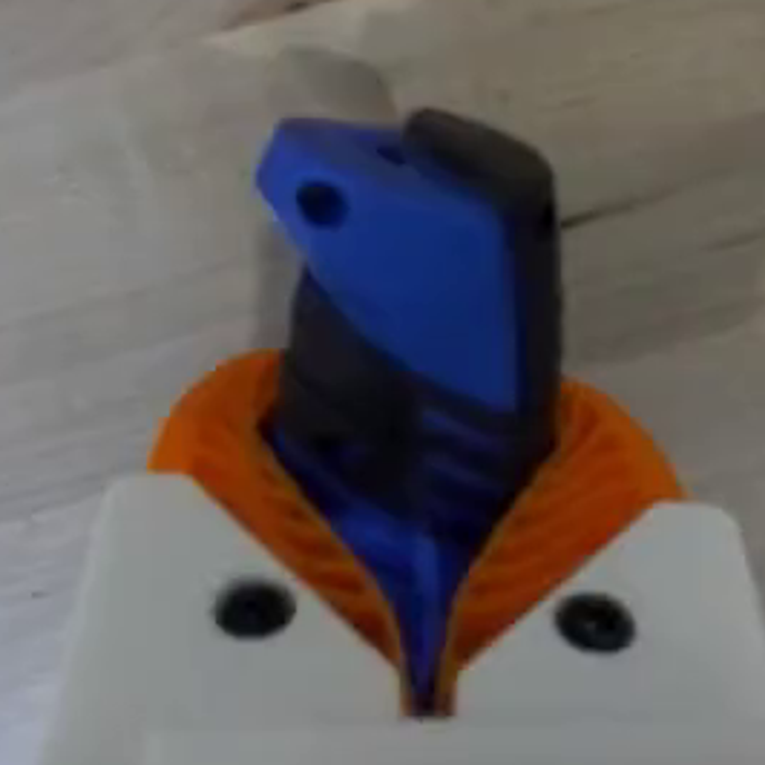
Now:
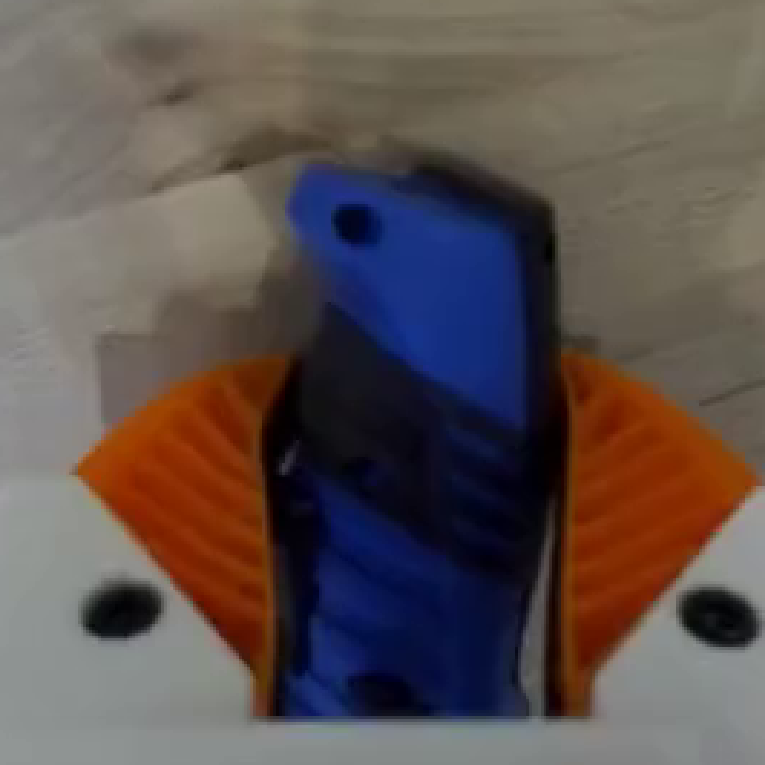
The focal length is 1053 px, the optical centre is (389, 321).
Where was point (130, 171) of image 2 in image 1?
[210, 10]
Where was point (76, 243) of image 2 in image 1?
[163, 75]
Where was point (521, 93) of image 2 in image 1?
out of view
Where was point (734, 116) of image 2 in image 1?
out of view
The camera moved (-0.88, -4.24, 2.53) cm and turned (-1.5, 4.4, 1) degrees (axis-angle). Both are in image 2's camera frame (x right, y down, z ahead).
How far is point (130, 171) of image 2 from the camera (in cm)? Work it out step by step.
Match in image 1: (210, 10)
Lens distortion: small
Without the rotation = (210, 10) rotated by (1.5, -4.4, -1) degrees = (118, -22)
Parallax in y = -22 − 171 = -193 px
Pixels from centre = -22 − 321 = -343 px
Depth = (focal length × move down − pixels from centre × move ahead) / parallax = (1053 × (-4.24) − (-343) × 2.53) / (-193) = (-4464.72 − (-867.79)) / (-193) = -3596.93 / (-193) = 18.6 cm
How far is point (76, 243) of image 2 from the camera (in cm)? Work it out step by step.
Match in image 1: (163, 75)
Lens distortion: small
Without the rotation = (163, 75) rotated by (1.5, -4.4, -1) degrees = (70, 45)
Parallax in y = 45 − 243 = -198 px
Pixels from centre = 45 − 321 = -276 px
Depth = (focal length × move down − pixels from centre × move ahead) / parallax = (1053 × (-4.24) − (-276) × 2.53) / (-198) = (-4464.72 − (-698.28)) / (-198) = -3766.44 / (-198) = 19.0 cm
